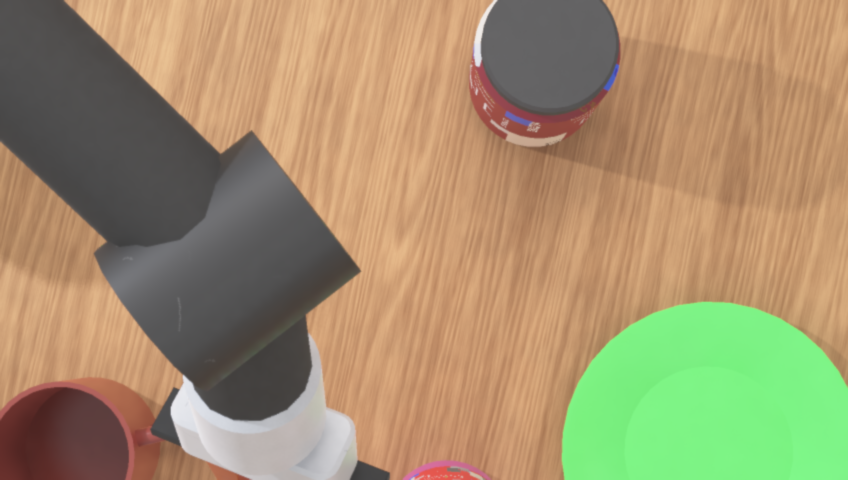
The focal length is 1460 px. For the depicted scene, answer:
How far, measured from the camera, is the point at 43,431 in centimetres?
90.0

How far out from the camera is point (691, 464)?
89.8cm

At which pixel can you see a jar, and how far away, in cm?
[542,67], 78.8 cm

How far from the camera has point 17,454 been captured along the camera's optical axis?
0.880 m

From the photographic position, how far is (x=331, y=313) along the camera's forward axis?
90.8cm

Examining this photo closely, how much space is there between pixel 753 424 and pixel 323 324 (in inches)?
10.69

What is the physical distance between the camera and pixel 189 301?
15.79 inches

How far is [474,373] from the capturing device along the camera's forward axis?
0.905 metres

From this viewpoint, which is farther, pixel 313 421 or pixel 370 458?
pixel 370 458

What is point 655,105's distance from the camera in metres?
0.916

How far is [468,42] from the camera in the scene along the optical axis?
3.013 ft

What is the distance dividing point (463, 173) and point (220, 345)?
51.5 cm

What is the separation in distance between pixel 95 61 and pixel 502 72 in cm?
41.2

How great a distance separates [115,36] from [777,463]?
0.489 m

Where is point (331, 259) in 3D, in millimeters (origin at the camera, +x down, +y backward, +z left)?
(5, -411, 26)

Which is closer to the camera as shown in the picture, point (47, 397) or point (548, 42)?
point (548, 42)

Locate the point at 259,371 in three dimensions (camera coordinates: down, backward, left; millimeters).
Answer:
(40, -448, 50)

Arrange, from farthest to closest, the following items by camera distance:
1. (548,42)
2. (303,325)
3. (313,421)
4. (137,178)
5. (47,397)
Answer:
1. (47,397)
2. (548,42)
3. (313,421)
4. (303,325)
5. (137,178)
